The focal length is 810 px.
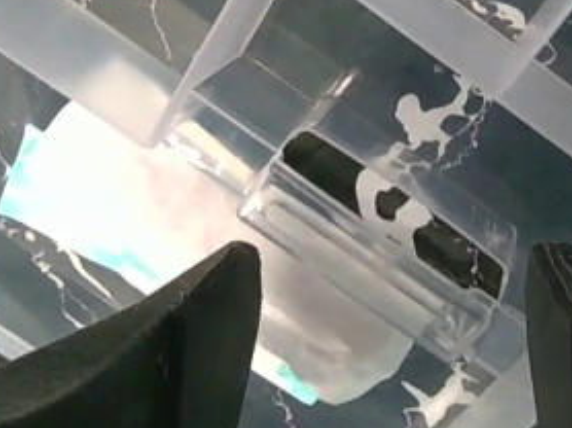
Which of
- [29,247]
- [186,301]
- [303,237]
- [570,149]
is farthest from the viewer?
[29,247]

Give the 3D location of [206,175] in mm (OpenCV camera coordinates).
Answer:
(-16, -8, 179)

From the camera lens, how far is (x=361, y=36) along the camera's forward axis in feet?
0.520

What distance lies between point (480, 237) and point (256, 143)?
0.051m

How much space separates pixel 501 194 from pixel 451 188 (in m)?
0.010

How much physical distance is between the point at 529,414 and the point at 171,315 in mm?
94

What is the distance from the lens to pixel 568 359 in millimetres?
99

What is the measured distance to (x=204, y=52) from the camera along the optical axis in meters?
0.166

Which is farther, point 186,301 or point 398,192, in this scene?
point 398,192

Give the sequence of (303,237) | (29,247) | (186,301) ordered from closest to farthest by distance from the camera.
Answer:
(186,301) < (303,237) < (29,247)

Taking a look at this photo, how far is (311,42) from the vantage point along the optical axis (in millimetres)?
163

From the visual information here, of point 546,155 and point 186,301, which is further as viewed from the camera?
point 546,155

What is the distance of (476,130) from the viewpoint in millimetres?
159

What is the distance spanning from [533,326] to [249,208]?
0.065 metres

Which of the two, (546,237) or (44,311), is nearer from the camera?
(546,237)

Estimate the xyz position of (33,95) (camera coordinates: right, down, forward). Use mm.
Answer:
(-55, -27, 193)

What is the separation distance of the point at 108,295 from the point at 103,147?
45mm

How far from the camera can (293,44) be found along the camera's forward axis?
16.4 centimetres

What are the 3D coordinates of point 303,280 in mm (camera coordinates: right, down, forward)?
(4, 14, 172)

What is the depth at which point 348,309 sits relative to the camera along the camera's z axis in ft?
0.568

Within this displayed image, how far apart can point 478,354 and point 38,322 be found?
11.6cm

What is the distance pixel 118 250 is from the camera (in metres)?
0.196

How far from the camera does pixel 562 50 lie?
0.145m
